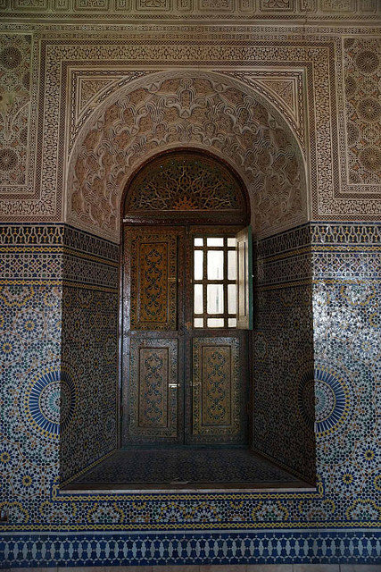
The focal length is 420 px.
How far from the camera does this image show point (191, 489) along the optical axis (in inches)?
120

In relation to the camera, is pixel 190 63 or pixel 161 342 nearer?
pixel 190 63

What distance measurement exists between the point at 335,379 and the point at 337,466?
63 centimetres

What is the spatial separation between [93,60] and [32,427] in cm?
287

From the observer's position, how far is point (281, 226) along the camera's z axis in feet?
12.1

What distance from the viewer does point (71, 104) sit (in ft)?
11.0

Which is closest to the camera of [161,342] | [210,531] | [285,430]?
[210,531]

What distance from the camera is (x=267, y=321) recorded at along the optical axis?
3.87 meters

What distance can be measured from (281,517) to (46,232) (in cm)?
271

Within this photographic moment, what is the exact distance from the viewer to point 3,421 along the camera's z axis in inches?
122

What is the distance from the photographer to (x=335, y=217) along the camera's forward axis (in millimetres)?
3273

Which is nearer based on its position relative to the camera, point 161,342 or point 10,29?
point 10,29

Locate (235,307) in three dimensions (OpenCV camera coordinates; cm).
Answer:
(45, 22, 428)

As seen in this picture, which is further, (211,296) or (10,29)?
(211,296)

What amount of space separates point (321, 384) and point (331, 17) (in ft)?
9.63

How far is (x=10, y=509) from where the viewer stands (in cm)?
303

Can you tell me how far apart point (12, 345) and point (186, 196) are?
2.17 m

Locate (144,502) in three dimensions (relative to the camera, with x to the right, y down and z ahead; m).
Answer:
(-0.33, 1.55, 3.03)

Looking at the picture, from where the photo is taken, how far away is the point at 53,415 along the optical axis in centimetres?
311

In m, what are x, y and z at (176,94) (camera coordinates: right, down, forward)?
(-0.12, -1.64, 3.62)

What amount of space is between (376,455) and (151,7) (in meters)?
3.90

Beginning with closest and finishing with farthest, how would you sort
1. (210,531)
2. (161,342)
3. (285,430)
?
(210,531), (285,430), (161,342)

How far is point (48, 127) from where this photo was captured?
3309 mm
